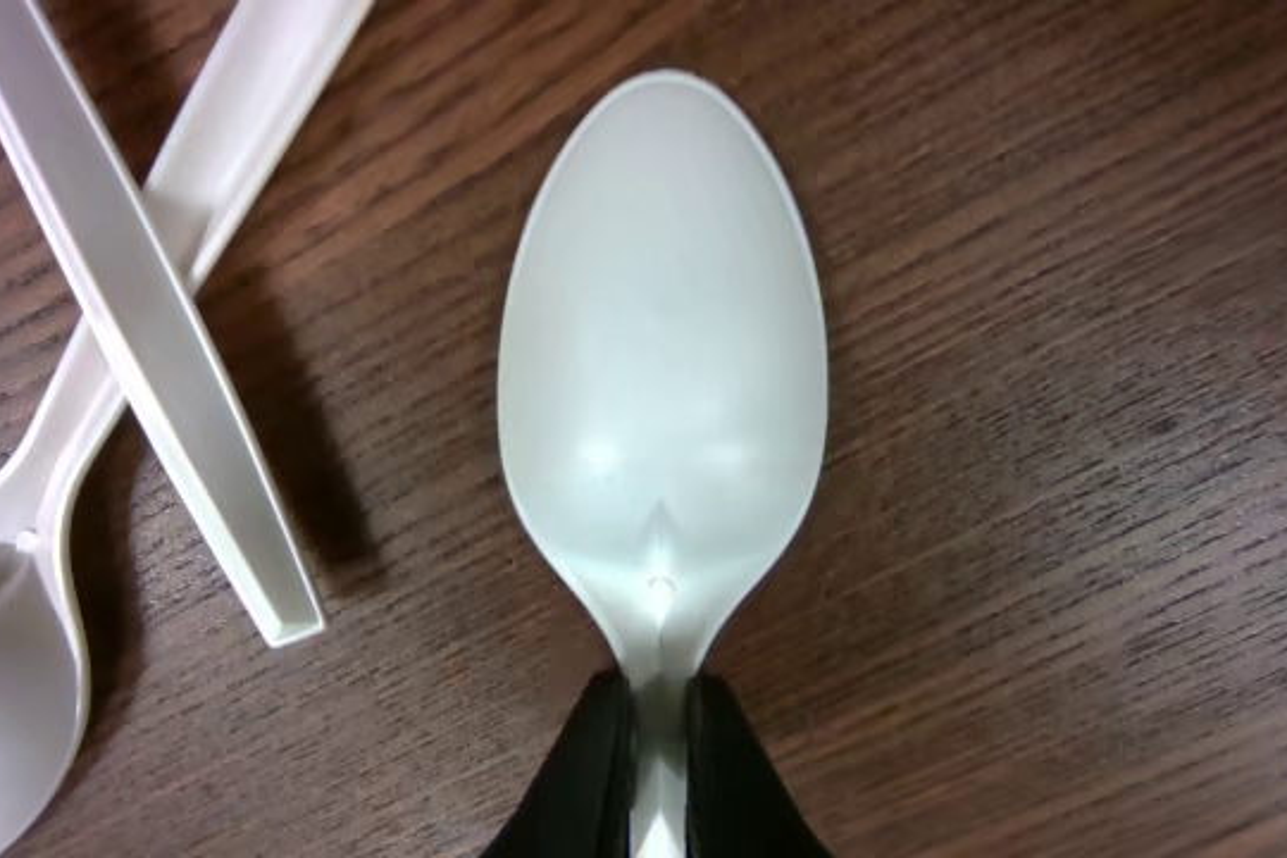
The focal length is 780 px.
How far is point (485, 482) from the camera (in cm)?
9.3
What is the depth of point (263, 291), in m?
0.09
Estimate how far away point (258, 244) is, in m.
0.09
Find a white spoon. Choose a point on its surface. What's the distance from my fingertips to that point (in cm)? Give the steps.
Where the fingertips would meet: at (656, 710), depth ~ 9.5 cm
White spoon: at (661, 403), depth ~ 8.6 cm
Forward = object depth - fingertip depth = 8.6 - 9.5 = -0.9 cm
Right of the fingertips ~ 0.1 cm
Down from the fingertips ~ -3.7 cm
Straight-line distance = sqrt(forward**2 + right**2 + down**2) = sqrt((-0.9)**2 + 0.1**2 + (-3.7)**2) = 3.8 cm
